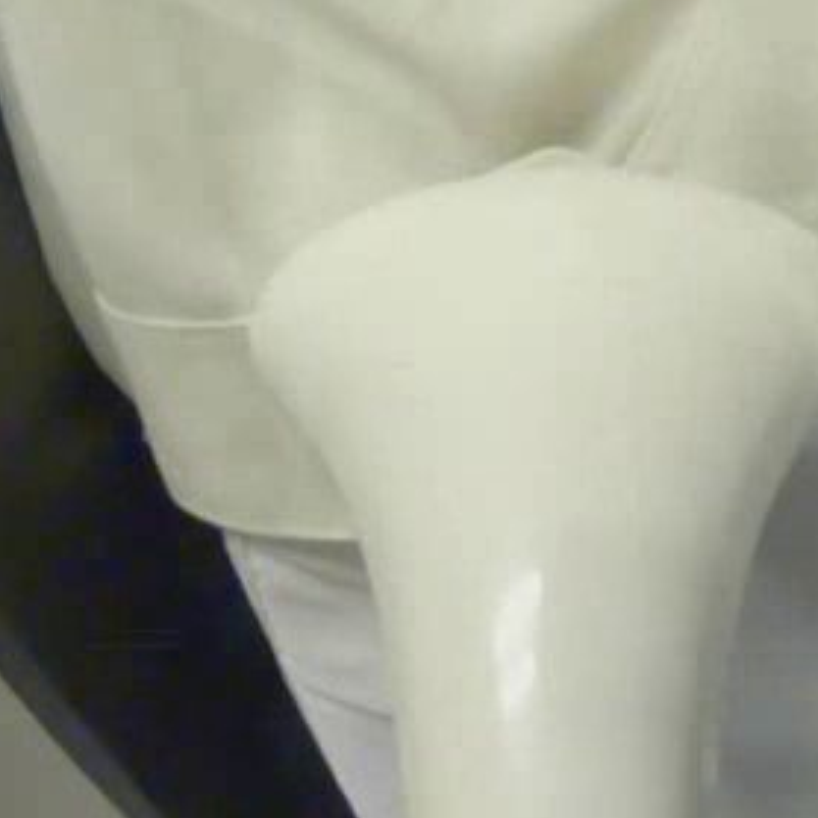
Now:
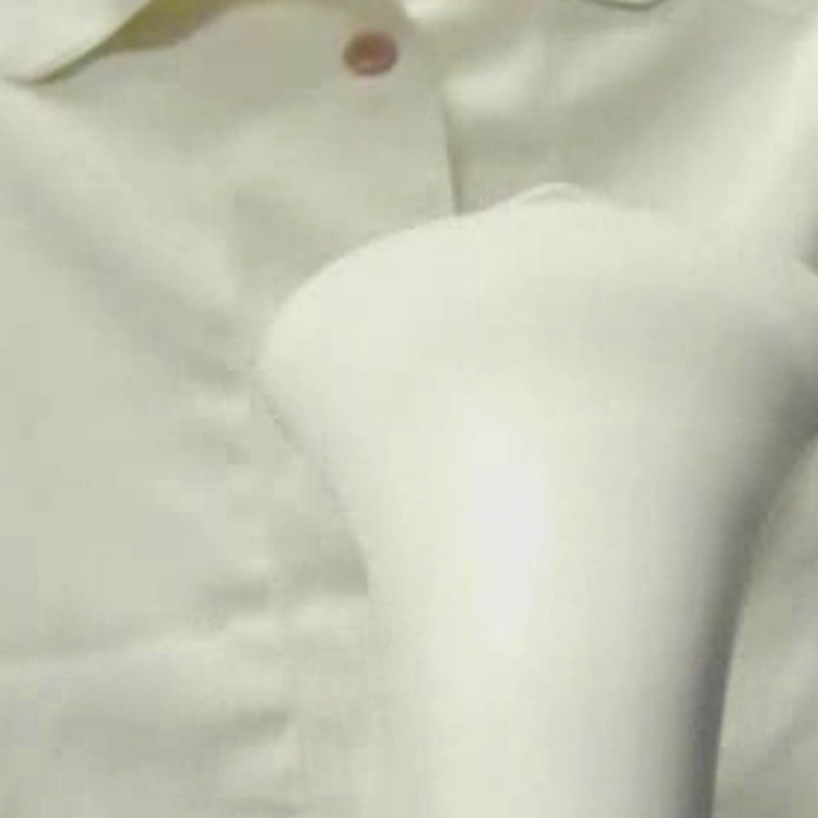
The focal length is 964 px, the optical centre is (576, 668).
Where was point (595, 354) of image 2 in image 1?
moved
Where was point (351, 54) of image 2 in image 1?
out of view
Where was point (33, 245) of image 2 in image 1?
out of view
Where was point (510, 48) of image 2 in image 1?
out of view
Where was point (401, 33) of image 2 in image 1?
out of view
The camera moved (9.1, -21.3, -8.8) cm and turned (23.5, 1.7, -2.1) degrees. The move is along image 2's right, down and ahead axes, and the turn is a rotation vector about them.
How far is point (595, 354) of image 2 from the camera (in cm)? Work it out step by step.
Same point in image 1: it moved, so can't triangulate
Depth ≈ 10.1 cm
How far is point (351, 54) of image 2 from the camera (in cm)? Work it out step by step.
Same point in image 1: out of view, so can't triangulate
Depth ≈ 19.2 cm
